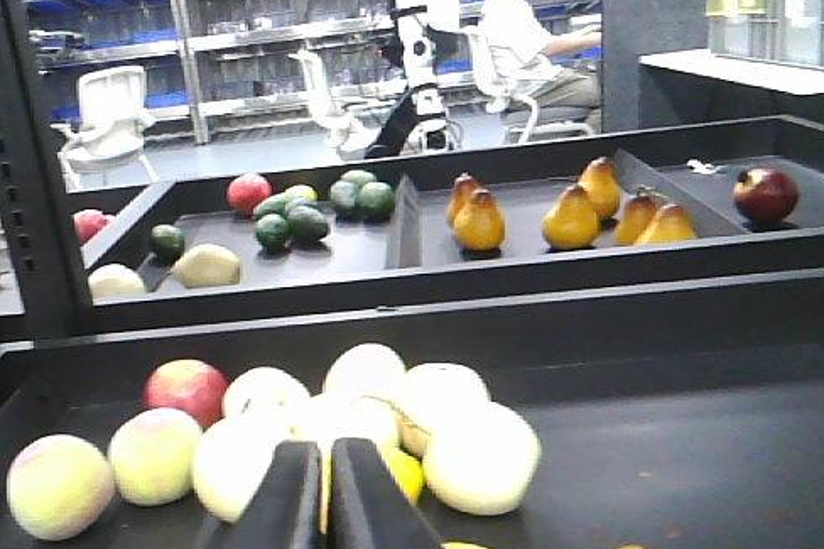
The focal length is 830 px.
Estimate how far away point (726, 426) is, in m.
0.69
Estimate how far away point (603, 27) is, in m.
2.92
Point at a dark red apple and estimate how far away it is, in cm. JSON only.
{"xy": [767, 195], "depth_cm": 113.0}
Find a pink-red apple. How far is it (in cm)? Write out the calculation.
Location: (249, 190)
Edge pixels: (231, 206), (262, 177)
Size in pixels = √((262 - 231)² + (206 - 177)²) = 42 px
Physical size ≈ 7.9 cm
Depth = focal length · physical size / size in pixels = 830 · 7.9 / 42 = 156.1 cm
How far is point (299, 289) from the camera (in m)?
0.94
